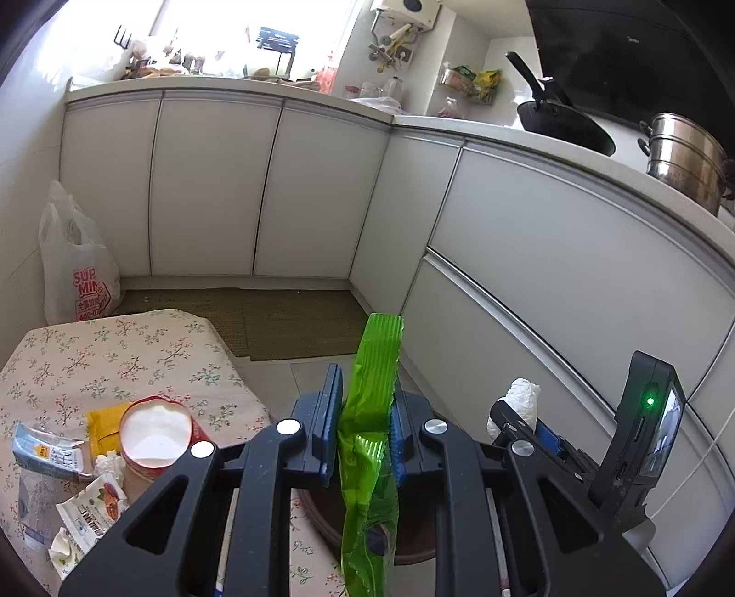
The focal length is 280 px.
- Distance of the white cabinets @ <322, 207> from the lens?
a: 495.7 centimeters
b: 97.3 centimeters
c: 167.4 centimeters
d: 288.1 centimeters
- b
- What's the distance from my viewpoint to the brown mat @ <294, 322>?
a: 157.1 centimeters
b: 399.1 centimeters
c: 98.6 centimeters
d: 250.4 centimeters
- c
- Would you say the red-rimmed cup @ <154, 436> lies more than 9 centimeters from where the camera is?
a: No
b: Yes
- b
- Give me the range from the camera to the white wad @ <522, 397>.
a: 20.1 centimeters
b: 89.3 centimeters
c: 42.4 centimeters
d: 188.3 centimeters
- a
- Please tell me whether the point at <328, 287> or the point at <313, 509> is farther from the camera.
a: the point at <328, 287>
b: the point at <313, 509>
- a
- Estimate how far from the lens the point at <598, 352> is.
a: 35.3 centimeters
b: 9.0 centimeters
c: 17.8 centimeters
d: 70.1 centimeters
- a
